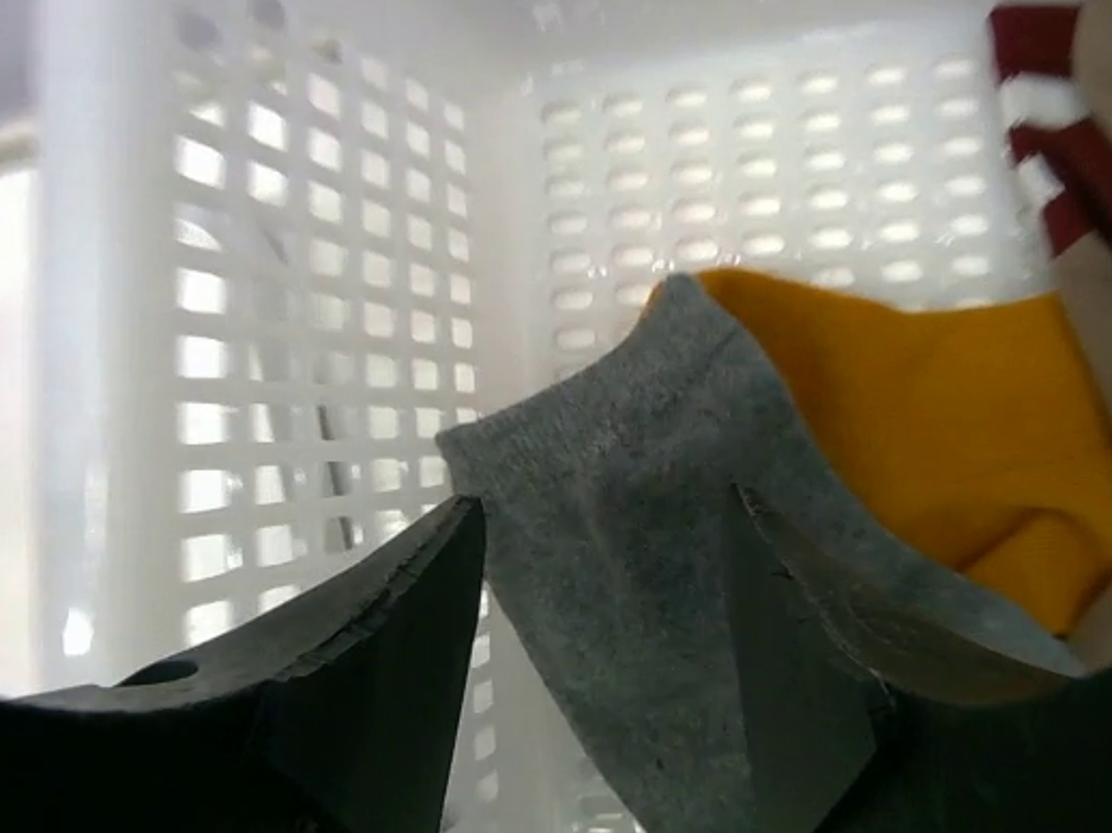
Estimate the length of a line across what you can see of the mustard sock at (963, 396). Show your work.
Physical size ≈ 6.0 cm
Edges: (844, 482), (1068, 322)
Size in pixels = √((1068 − 844)² + (482 − 322)²) = 275 px
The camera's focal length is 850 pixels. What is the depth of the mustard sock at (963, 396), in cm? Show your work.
Distance from the camera = focal length × physical size / size in pixels = 850 × 6.0 / 275 = 18.5 cm
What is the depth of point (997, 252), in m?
0.19
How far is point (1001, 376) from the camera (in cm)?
18.4
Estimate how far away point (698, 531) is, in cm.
17.2
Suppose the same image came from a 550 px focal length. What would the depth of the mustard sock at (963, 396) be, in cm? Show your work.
Distance from the camera = focal length × physical size / size in pixels = 550 × 6.0 / 275 = 12.0 cm
